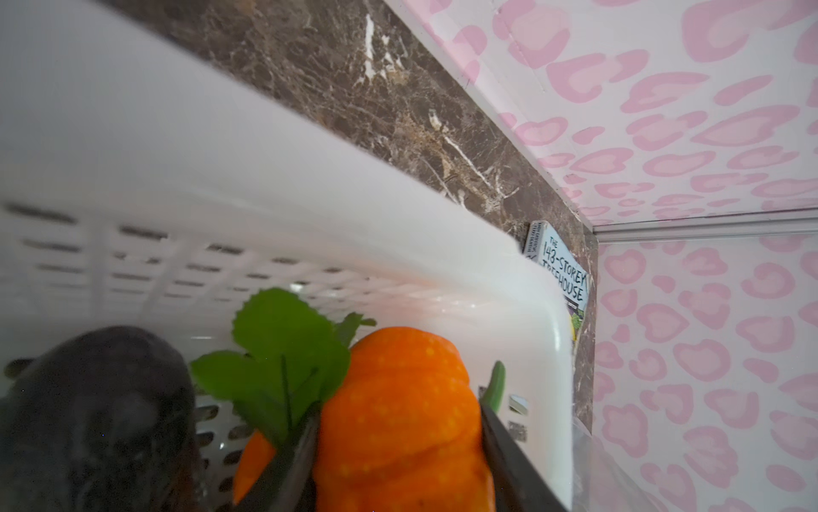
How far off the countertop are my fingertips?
0.076 meters
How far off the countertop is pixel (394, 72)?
0.000 meters
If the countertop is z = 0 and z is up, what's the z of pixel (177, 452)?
0.046 meters
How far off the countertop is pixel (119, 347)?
0.040 meters
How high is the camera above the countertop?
0.146 meters
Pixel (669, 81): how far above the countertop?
0.130 meters
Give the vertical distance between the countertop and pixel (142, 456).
0.048 meters
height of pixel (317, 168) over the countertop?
0.106 meters
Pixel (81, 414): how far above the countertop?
0.044 meters
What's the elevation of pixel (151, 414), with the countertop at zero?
0.046 meters
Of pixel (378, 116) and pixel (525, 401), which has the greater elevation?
pixel (525, 401)
